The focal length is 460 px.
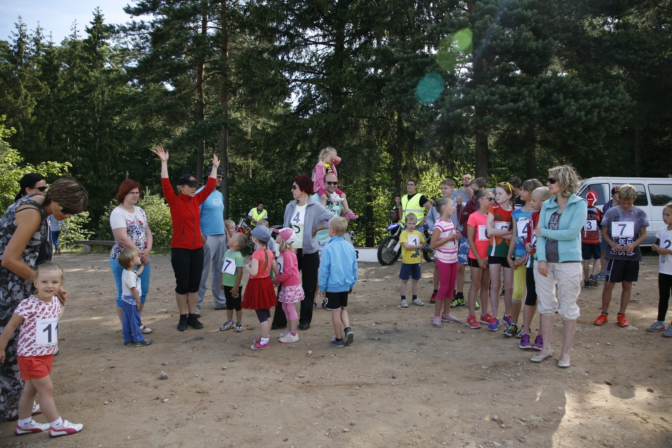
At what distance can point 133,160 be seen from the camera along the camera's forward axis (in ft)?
121

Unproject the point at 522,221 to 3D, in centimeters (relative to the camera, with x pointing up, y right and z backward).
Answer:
(2, 206, -511)

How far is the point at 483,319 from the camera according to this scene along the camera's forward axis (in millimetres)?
5938

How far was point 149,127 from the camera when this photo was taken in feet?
67.8

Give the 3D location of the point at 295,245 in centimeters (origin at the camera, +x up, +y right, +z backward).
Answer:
(-26, -50, -568)

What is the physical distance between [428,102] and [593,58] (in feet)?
17.6

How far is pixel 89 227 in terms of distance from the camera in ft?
112

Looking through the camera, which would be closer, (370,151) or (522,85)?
(522,85)

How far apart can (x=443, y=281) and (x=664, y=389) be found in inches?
96.0

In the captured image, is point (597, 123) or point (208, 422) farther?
point (597, 123)

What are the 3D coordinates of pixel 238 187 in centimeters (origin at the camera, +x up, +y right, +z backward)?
(141, -378, -1788)

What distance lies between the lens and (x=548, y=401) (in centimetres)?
373

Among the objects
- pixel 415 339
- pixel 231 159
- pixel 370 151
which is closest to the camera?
pixel 415 339

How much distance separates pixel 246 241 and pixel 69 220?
19303mm

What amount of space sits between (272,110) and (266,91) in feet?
5.24

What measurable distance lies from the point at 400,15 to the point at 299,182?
1207 centimetres

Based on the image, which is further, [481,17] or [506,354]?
[481,17]

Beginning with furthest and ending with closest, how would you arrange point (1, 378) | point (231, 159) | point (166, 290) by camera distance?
point (231, 159) > point (166, 290) > point (1, 378)

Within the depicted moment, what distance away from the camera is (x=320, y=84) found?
15711 mm

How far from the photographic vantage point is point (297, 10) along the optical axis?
16.0 metres

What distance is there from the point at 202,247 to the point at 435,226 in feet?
9.78

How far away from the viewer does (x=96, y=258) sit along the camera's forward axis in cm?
1445

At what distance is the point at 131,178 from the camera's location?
121 ft
